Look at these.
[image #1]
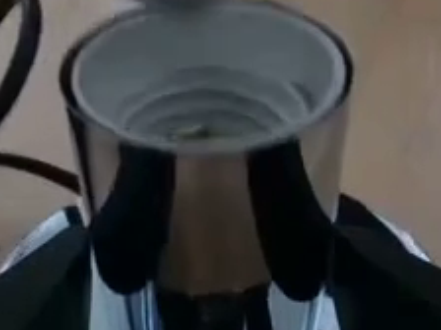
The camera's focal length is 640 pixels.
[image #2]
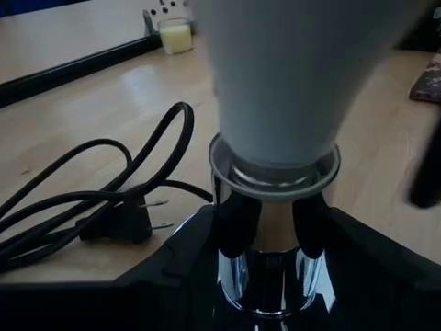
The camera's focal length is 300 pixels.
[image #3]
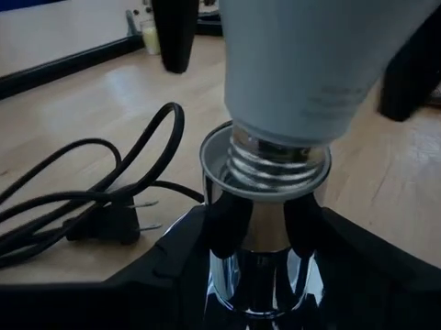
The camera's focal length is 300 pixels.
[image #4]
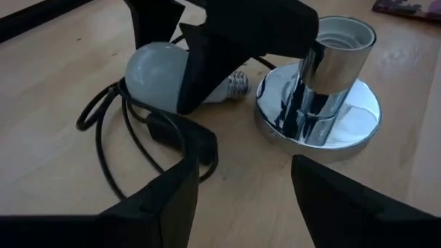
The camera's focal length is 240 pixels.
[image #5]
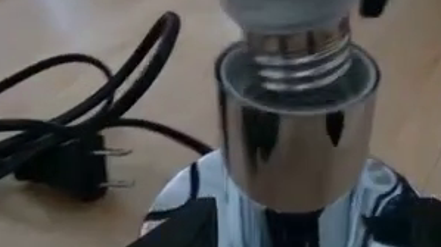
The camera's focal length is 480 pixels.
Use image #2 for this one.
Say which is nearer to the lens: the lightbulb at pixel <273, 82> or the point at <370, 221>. The lightbulb at pixel <273, 82>, by the look of it.
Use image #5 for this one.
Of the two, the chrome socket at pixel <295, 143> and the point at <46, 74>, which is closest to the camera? Going with the chrome socket at pixel <295, 143>.
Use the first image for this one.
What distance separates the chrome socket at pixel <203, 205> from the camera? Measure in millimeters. The depth is 80 mm.
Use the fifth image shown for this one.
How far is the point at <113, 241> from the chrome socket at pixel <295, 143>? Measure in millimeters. It comes to 111 mm.
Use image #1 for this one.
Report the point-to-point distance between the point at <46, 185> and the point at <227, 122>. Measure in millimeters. Just about 126 mm.
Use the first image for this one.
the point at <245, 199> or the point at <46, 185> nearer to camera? Going with the point at <245, 199>.
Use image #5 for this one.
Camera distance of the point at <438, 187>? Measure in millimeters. Close to 189 mm.
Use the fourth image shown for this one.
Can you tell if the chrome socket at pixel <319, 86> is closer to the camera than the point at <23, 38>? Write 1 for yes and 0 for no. 1
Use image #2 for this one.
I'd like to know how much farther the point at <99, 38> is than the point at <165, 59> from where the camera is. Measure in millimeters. Around 135 mm deeper.
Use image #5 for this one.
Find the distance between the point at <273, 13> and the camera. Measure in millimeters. Approximately 92 mm.
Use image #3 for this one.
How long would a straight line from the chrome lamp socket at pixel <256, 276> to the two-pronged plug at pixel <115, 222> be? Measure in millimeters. Around 95 mm.
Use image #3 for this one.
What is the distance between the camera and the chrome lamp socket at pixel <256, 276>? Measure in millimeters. The camera is 101 mm from the chrome lamp socket at pixel <256, 276>.
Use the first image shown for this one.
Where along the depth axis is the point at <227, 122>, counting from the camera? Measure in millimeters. Roughly 85 mm.
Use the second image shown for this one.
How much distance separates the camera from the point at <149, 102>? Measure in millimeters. 333 mm from the camera.
